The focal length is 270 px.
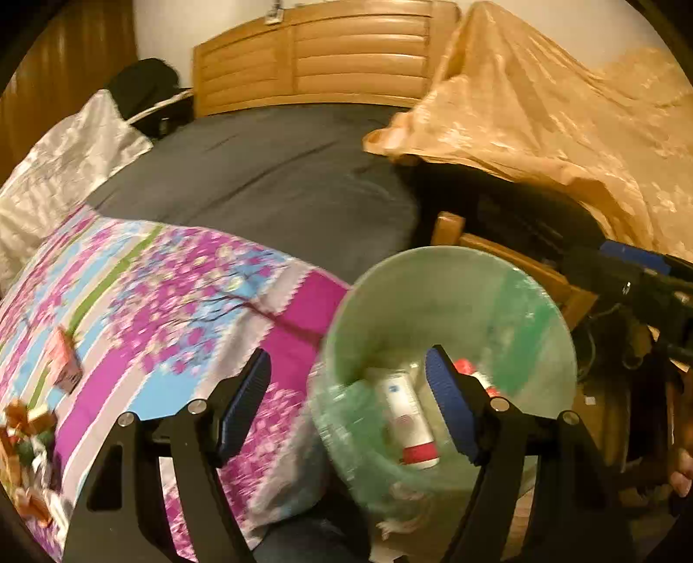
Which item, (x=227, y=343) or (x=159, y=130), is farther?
(x=159, y=130)

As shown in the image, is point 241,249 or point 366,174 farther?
point 366,174

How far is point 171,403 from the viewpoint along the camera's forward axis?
219 mm

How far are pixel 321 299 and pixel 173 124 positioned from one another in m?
1.69

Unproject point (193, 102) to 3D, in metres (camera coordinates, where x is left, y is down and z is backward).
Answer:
(0.986, -1.163, -1.219)

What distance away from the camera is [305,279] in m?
0.33

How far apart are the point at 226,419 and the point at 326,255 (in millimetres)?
307

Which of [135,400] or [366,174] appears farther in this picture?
[366,174]

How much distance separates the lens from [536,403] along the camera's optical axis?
20.3 centimetres

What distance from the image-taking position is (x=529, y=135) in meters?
0.36

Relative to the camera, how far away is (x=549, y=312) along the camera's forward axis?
0.731ft

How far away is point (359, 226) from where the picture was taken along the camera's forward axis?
0.41m

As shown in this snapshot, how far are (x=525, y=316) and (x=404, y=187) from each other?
1.075ft

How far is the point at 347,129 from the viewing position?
73.9cm

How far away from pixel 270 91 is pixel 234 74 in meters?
0.30

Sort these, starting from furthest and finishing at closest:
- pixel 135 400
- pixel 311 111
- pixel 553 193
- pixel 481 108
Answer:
pixel 311 111 > pixel 481 108 > pixel 553 193 > pixel 135 400

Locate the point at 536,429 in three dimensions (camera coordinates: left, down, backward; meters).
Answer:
(-0.061, 0.047, -0.060)

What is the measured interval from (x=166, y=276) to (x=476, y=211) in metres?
0.65

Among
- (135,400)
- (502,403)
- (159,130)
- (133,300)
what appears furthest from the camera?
(159,130)

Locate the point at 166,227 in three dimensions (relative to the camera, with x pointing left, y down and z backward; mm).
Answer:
(377, -114, -457)

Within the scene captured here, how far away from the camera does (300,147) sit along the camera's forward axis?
0.66m

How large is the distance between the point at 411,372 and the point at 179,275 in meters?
0.37

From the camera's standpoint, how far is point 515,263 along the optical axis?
298mm
